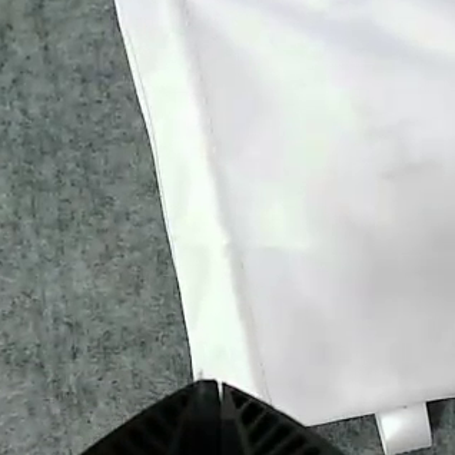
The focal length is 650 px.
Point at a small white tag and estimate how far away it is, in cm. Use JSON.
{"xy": [404, 427], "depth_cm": 19.4}
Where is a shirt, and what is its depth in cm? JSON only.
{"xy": [447, 185], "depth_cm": 19.2}
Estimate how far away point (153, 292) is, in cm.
20.5
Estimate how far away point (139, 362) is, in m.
0.206
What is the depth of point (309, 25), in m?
0.198
